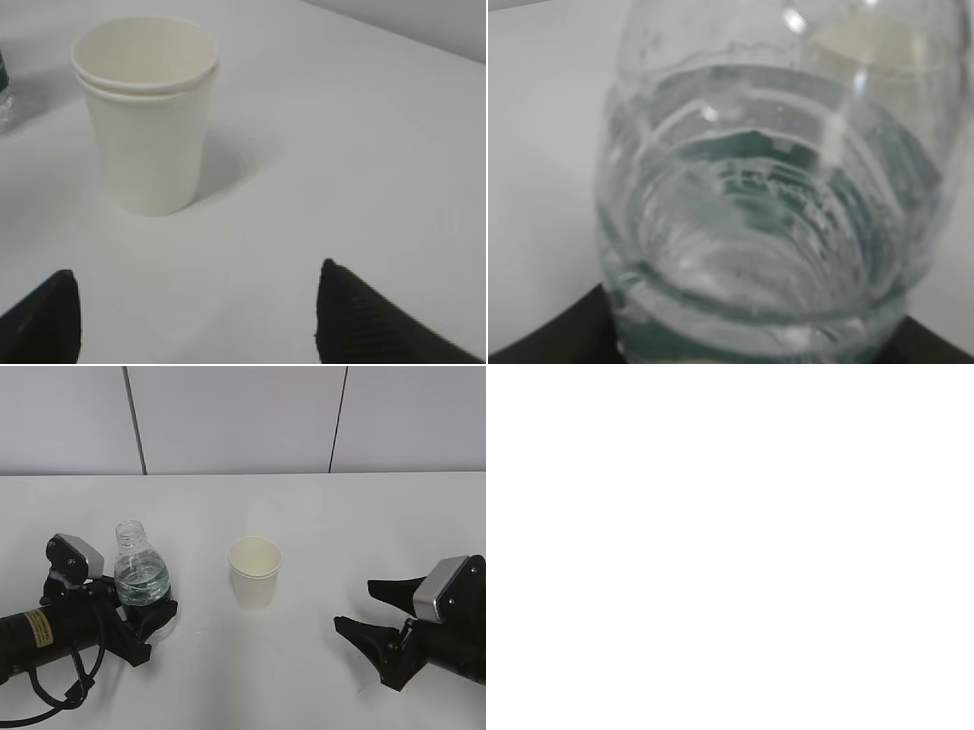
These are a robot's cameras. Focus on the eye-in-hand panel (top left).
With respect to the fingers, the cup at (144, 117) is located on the left.
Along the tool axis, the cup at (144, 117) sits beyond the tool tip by 9.8 centimeters.
